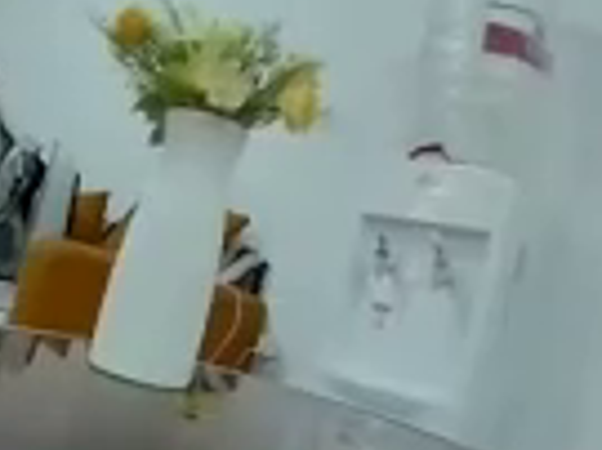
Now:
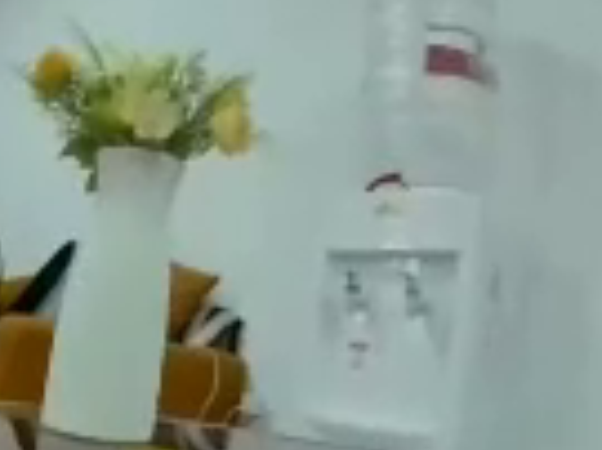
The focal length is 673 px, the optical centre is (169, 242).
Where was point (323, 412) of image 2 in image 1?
[337, 367]
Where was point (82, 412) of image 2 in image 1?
[128, 356]
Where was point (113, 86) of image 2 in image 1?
[190, 51]
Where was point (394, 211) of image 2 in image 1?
[434, 183]
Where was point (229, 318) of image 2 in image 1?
[255, 260]
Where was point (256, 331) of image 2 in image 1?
[279, 276]
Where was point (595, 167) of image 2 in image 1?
out of view
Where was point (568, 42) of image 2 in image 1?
out of view
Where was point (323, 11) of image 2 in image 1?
out of view
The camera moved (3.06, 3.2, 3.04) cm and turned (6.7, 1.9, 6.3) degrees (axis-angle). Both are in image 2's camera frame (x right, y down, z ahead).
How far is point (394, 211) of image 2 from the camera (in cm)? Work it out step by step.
Same point in image 1: (434, 183)
Lens distortion: too large to triangulate
Estimated depth ≈ 111.4 cm
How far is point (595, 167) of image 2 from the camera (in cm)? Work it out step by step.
Same point in image 1: out of view, so can't triangulate
Estimated depth ≈ 116.2 cm
